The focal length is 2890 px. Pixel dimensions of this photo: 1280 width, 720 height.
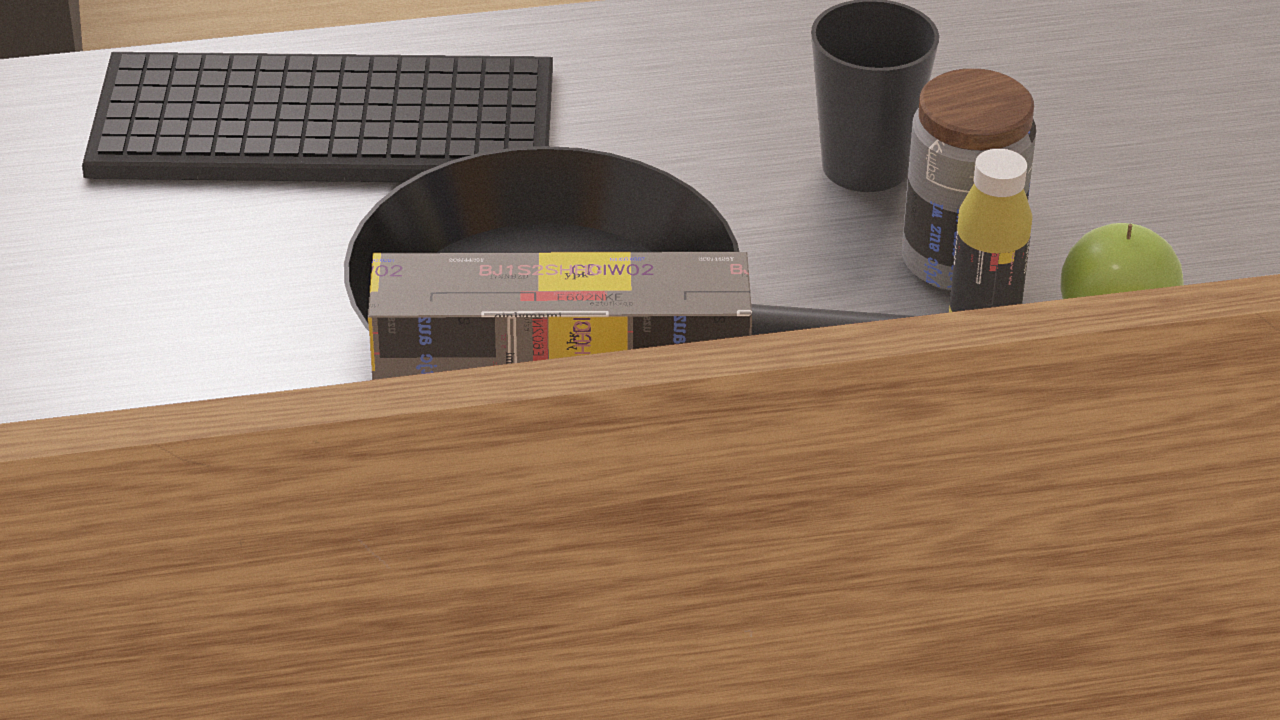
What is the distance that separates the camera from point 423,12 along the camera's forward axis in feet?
12.255

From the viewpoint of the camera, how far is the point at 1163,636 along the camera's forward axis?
114.5 cm

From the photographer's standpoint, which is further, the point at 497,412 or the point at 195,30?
the point at 195,30

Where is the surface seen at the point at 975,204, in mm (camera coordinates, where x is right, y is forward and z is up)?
(198, 1700, 92)

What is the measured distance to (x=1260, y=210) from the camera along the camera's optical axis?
1862mm

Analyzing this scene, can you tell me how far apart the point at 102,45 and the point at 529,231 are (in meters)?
1.965

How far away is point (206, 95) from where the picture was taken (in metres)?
1.920

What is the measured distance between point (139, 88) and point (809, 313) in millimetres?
519

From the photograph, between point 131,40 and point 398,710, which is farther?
point 131,40

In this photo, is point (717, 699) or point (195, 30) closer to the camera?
point (717, 699)

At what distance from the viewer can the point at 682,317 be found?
1523mm

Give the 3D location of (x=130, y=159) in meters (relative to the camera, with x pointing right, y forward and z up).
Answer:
(-0.330, 1.870, 0.130)

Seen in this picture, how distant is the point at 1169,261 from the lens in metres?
1.726

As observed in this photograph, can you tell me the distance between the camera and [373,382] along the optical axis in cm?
100.8

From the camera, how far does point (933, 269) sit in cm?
178.3

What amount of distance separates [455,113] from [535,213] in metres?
0.113

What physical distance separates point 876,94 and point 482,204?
0.846 ft

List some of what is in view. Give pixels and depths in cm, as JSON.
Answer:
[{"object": "keyboard", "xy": [310, 114], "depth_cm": 190.5}, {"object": "bottle", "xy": [992, 235], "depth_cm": 169.9}]
